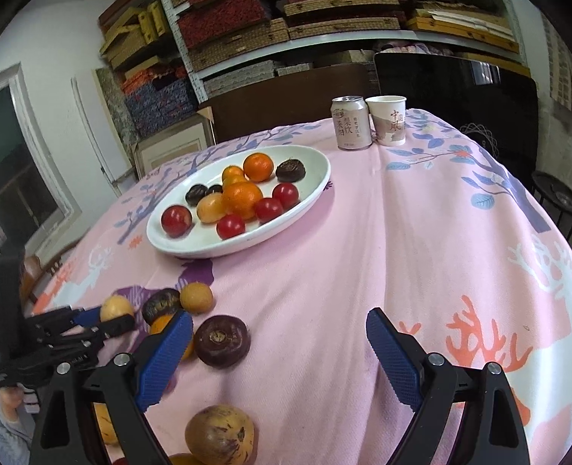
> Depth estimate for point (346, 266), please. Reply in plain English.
It's roughly 19.0 cm from the lens.
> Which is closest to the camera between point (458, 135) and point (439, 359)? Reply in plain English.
Going with point (439, 359).
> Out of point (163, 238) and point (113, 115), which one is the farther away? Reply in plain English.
It would be point (113, 115).
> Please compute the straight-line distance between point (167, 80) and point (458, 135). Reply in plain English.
Estimated: 165.5 cm.
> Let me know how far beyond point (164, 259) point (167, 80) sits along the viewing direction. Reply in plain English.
The gap is 93.4 cm.
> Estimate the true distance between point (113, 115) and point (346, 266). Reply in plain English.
I'd say 171.7 cm.
